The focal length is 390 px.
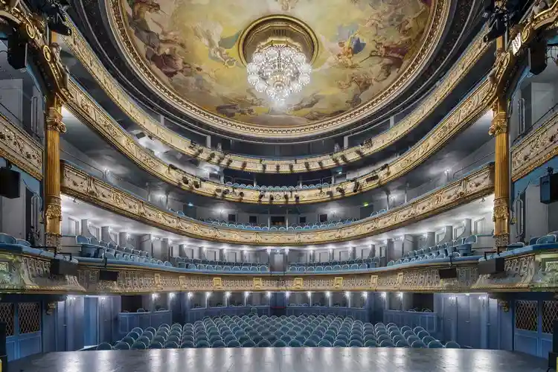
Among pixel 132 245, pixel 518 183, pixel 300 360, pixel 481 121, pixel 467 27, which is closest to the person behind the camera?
pixel 300 360

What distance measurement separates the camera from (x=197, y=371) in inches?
267

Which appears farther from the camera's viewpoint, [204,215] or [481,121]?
[204,215]

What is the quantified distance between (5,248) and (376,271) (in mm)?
16370

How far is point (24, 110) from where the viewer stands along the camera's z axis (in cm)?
1102

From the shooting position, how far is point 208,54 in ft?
66.8

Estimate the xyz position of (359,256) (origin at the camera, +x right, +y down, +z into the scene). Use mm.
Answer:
(5952, 5184, 28453)

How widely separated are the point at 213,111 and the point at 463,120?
17.4 meters

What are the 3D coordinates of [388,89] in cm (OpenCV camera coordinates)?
(665, -584, 2339)

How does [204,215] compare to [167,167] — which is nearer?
[167,167]

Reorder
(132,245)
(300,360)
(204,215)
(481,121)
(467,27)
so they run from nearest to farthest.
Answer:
(300,360) < (481,121) < (467,27) < (132,245) < (204,215)

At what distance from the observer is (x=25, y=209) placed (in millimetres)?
10578

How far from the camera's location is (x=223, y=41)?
64.3ft

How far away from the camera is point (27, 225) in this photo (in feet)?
34.6

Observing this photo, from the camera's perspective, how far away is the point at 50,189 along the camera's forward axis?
1105cm

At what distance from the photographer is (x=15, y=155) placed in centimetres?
933

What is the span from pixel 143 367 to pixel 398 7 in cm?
1688

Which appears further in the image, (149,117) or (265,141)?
(265,141)

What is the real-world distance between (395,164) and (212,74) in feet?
38.2

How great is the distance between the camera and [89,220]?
57.9 feet

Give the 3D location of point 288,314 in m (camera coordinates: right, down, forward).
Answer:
(0.67, 9.20, 27.67)

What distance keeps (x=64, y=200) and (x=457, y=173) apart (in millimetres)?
17269

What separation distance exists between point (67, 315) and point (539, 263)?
1309 centimetres
